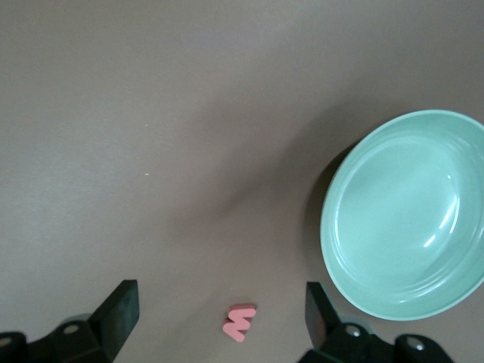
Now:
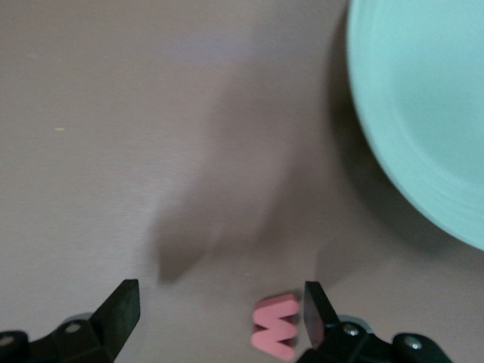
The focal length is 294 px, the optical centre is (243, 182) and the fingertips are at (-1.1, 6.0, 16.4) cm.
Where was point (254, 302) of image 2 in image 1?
[228, 305]
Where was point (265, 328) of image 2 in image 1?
[233, 321]
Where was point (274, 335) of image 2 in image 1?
[237, 326]
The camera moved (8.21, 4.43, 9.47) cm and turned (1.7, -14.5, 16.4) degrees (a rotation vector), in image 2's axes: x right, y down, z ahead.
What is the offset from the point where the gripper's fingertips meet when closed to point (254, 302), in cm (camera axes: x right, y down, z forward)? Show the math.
Match in image 1: (228, 305)
Lens distortion: small
With the camera's turn undone = (228, 305) rotated by (-1.7, 14.5, -16.4) degrees = (341, 308)
Disparity in x = 341 - 254 = 87 px
Pixels from centre = 341 - 243 = 98 px
Depth = (focal length * move right - pixels from centre * move ahead) / disparity = (294 * 8.21 - 98 * 9.47) / 87 = (2413.74 - 928.06) / 87 = 1485.68 / 87 = 17.1 cm
Right of the camera = (x - centre x) * depth / focal length = (254 - 243) * 17.1 / 294 = 0.6 cm
Down from the camera = (y - centre y) * depth / focal length = (302 - 182) * 17.1 / 294 = 7.0 cm
Offset = (right, down, depth) - fingertips = (0.6, 7.0, 17.1) - (-1.1, 6.0, 16.4) = (1.7, 1.0, 0.7) cm
Is that point where the fingertips would close? maybe
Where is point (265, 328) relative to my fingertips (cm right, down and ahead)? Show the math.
Match in image 1: (233, 321)
Lens distortion: small
With the camera's turn undone = (233, 321) rotated by (-1.7, 14.5, -16.4) degrees = (352, 324)
Disparity in x = 352 - 265 = 87 px
Pixels from centre = 352 - 243 = 109 px
Depth = (focal length * move right - pixels from centre * move ahead) / disparity = (294 * 8.21 - 109 * 9.47) / 87 = (2413.74 - 1032.23) / 87 = 1381.51 / 87 = 15.9 cm
Right of the camera = (x - centre x) * depth / focal length = (265 - 243) * 15.9 / 294 = 1.2 cm
Down from the camera = (y - centre y) * depth / focal length = (328 - 182) * 15.9 / 294 = 7.9 cm
Offset = (right, down, depth) - fingertips = (1.2, 7.9, 15.9) - (-1.1, 6.0, 16.4) = (2.3, 1.9, -0.5) cm
Is that point where the fingertips would close? no
